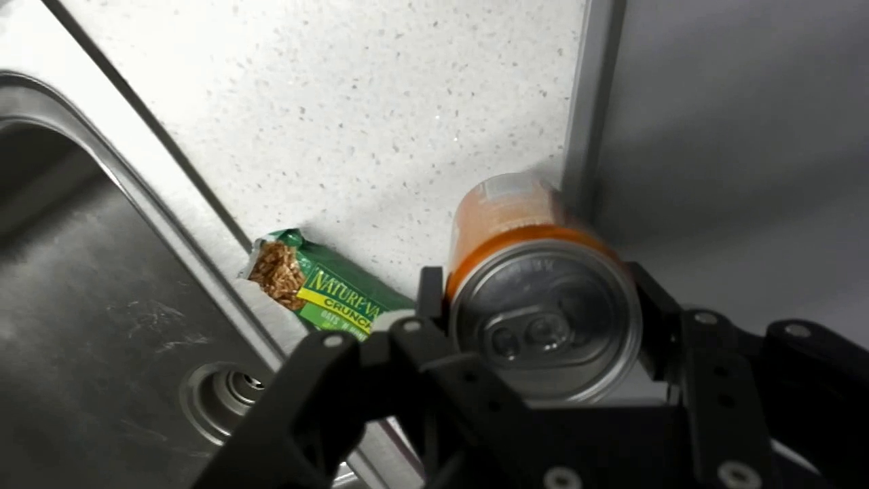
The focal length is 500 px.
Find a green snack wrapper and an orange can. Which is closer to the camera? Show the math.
Green snack wrapper: pixel (321, 286), depth ≈ 27.0 cm
Orange can: pixel (541, 293), depth ≈ 14.0 cm
Compare the depths: 14.0 < 27.0
Closer to the camera: orange can
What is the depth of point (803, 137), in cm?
24.4
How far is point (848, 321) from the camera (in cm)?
27.8
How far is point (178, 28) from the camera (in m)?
0.253
